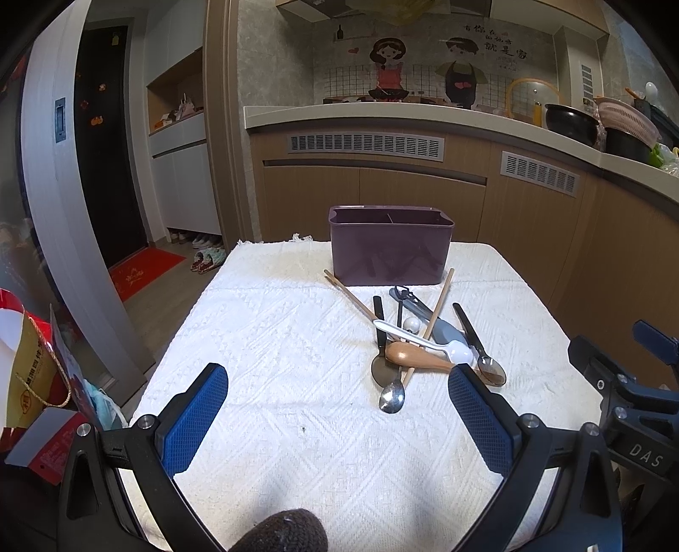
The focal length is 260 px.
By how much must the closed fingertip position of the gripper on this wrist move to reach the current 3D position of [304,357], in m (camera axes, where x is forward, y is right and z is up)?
(0.165, -0.039, -0.045)

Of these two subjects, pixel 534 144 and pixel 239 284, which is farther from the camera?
pixel 534 144

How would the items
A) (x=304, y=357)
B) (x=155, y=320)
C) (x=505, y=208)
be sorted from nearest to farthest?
1. (x=304, y=357)
2. (x=505, y=208)
3. (x=155, y=320)

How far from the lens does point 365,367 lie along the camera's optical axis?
0.28m

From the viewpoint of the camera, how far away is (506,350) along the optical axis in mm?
286

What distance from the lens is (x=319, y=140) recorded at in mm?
856

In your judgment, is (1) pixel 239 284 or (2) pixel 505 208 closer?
(1) pixel 239 284

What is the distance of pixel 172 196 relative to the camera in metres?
1.65

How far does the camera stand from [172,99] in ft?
4.67

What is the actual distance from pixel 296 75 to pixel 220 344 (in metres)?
1.44

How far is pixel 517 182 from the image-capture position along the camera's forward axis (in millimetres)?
637

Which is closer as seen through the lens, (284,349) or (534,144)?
(284,349)

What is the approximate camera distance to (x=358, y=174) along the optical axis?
2.866ft

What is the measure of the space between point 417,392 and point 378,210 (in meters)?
0.29

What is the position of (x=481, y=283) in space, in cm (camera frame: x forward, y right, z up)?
(40.9, 25.1, 1.0)

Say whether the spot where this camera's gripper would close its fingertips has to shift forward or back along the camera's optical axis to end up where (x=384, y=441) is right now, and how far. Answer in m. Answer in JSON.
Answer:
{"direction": "forward", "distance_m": 0.076}

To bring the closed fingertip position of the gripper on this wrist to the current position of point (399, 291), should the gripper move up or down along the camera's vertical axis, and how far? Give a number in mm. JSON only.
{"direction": "up", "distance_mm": 30}

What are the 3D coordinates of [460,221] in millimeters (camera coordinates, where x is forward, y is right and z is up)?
(801, 415, 229)

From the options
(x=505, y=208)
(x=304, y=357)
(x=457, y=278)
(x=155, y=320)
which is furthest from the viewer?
(x=155, y=320)

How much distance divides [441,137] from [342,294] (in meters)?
0.65

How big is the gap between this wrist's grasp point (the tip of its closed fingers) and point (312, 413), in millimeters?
137

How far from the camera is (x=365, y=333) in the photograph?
1.073 ft

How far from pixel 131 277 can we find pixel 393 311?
194.3cm

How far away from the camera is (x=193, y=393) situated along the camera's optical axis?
79mm

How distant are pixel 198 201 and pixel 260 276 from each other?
1.50 meters

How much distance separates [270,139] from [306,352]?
0.96 metres

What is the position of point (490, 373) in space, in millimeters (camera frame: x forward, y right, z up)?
(241, 167, -92)
